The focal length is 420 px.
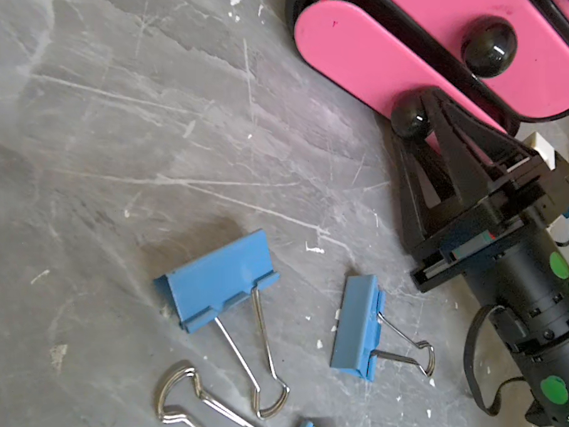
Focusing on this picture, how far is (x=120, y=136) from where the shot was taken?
205 mm

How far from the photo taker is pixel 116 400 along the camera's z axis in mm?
173

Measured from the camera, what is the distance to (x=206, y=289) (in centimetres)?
18.7

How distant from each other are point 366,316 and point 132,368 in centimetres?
11.8

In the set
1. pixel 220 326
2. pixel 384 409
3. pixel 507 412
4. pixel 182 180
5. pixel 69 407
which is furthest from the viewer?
pixel 507 412

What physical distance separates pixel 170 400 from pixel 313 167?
0.143 meters

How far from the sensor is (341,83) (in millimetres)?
282

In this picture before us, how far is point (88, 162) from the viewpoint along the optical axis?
0.195 m

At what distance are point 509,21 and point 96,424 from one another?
27.0 cm

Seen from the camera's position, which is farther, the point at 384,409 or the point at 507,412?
the point at 507,412

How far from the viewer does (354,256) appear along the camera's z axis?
25.7 cm

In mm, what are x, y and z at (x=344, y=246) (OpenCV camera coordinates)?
(39, 19, 255)

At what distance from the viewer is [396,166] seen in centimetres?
30.0

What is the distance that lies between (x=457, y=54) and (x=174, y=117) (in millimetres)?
170

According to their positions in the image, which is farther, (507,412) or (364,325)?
(507,412)

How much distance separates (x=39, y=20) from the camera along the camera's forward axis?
203 millimetres

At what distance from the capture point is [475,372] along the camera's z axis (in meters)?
0.284

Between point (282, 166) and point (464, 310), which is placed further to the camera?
point (464, 310)

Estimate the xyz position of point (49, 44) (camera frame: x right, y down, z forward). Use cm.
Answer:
(-10.0, -6.8, 20.2)

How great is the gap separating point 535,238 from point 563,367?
2.67 inches

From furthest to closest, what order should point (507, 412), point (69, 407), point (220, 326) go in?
1. point (507, 412)
2. point (220, 326)
3. point (69, 407)

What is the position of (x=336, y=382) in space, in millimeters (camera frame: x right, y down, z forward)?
(30, 86, 224)

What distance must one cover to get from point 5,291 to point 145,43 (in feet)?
0.413
